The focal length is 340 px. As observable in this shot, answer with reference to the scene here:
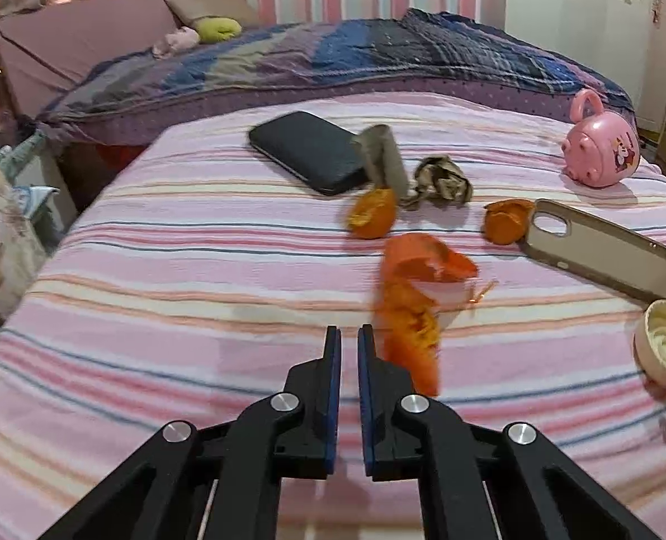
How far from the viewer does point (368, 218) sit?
0.751 feet

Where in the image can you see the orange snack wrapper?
(413, 307)

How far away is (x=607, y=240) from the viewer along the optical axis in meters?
0.217

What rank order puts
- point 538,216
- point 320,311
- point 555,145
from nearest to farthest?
1. point 320,311
2. point 538,216
3. point 555,145

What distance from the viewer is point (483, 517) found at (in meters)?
0.044

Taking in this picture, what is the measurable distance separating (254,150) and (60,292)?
0.242 meters

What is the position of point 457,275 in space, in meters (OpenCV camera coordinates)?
(0.070, 0.004, 0.185)

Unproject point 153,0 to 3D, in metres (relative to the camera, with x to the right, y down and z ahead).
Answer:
(-1.214, -1.739, 1.511)

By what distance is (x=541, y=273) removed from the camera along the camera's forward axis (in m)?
0.204

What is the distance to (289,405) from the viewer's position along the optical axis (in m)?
0.079

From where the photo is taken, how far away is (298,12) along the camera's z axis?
2164 millimetres

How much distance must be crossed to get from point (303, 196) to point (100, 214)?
21.0 cm

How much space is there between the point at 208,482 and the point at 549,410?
15.5 centimetres

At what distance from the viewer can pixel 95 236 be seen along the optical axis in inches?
10.30

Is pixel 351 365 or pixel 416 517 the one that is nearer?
pixel 416 517

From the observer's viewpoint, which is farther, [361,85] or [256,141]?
[361,85]

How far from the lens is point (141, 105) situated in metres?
0.847

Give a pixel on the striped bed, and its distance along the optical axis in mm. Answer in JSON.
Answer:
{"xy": [180, 260], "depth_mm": 235}

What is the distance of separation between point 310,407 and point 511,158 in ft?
1.105
